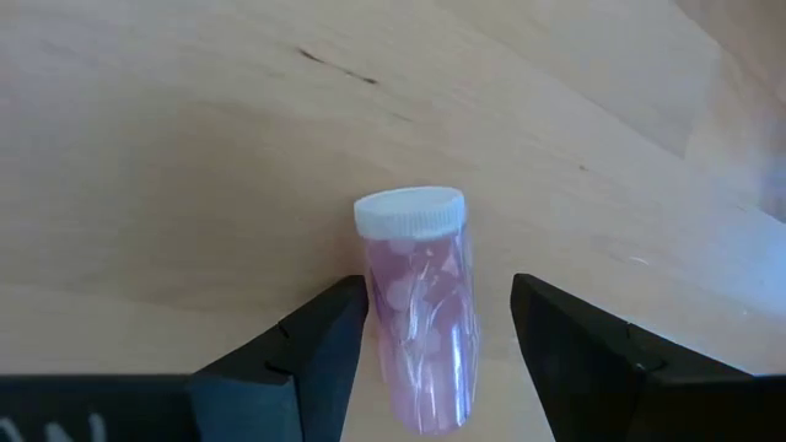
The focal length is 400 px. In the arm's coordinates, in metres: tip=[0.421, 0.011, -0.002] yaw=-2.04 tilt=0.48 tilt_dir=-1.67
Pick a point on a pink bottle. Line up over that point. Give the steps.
Pink bottle: at (410, 220)
Going straight down, the gripper lands at: (433, 293)
Offset right in the image ≈ -0.011 m
Offset up in the image ≈ 0.022 m
Image right, in the arm's axes = (cos(yaw), sin(yaw)) = (cos(-2.04), sin(-2.04)) = (-0.452, -0.892)
Image up, in the arm's axes = (-sin(yaw), cos(yaw)) = (0.892, -0.452)
Move = offset right * image right + offset up * image up = -0.011 * (-0.452, -0.892) + 0.022 * (0.892, -0.452) = (0.025, 0.000) m
New position = tip + move = (0.421, 0.011) + (0.025, 0.000) = (0.446, 0.011) m
Distance to move = sqrt(0.025^2 + 0.000^2) = 0.025 m
Lined up to begin with (within 0.02 m)? 0.025 >= 0.02, so no
